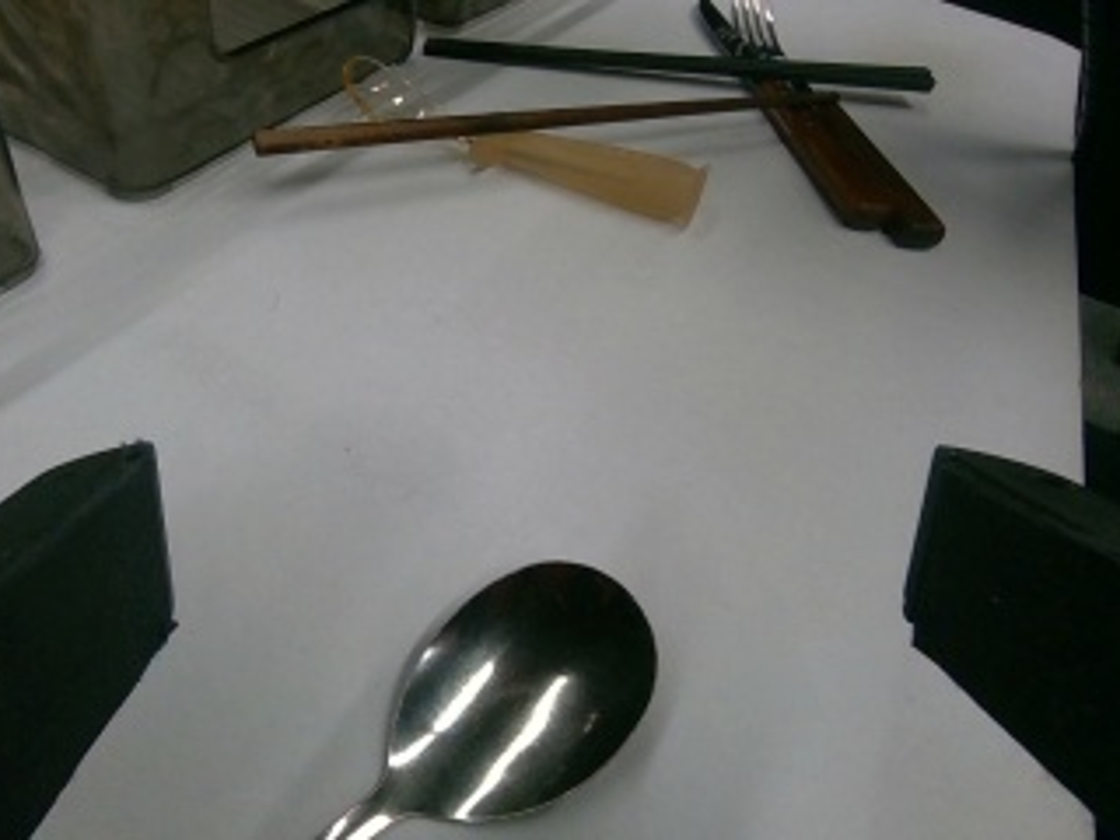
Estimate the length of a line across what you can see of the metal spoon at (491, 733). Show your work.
True size ≈ 3.4 cm
Opposite edges: (413, 655), (554, 796)
Size in pixels = √((554 − 413)² + (796 − 655)²) = 199 px
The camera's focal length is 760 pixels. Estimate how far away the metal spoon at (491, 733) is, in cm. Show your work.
Distance = focal length × true size / size in pixels = 760 × 3.4 / 199 = 13.0 cm
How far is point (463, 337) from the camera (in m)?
0.207
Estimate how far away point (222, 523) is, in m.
0.159
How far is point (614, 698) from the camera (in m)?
0.134
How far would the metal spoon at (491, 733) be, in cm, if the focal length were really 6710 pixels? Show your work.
Distance = focal length × true size / size in pixels = 6710 × 3.4 / 199 = 114.6 cm
